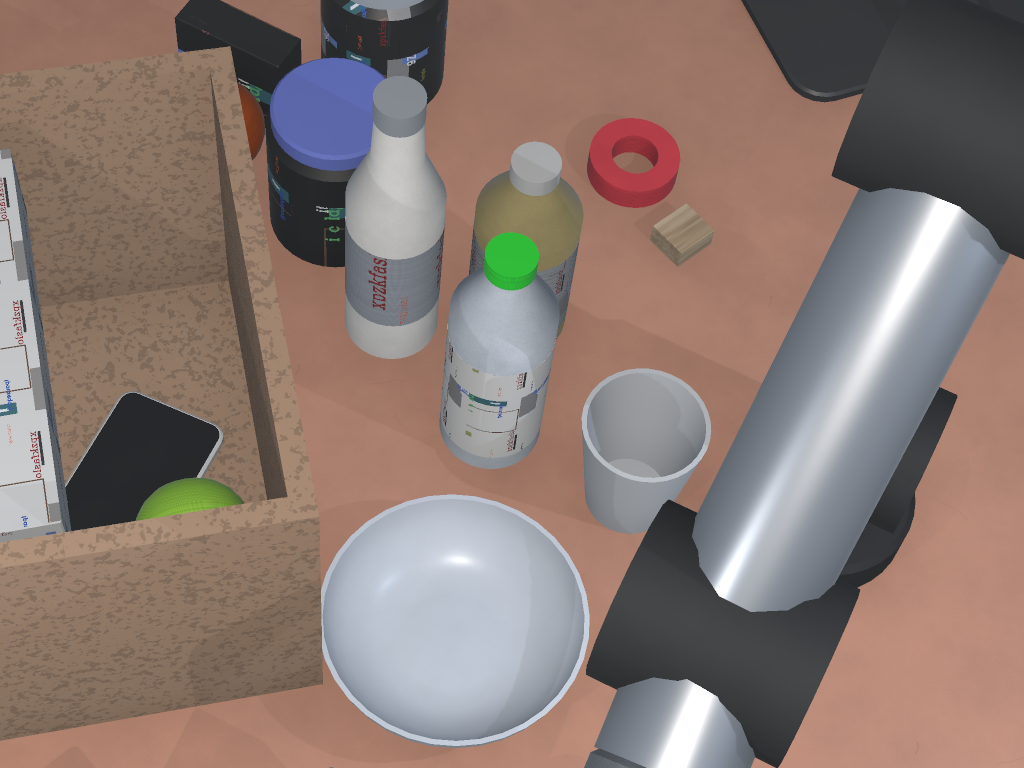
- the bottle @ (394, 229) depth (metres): 1.17
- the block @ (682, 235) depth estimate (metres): 1.33
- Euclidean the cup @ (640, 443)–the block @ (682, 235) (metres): 0.17
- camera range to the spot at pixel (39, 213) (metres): 1.20
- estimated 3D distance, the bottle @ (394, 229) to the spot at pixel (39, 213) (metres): 0.22
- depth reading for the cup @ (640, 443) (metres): 1.25
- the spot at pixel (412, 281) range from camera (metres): 1.21
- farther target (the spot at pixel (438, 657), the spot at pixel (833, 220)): spot at pixel (833, 220)
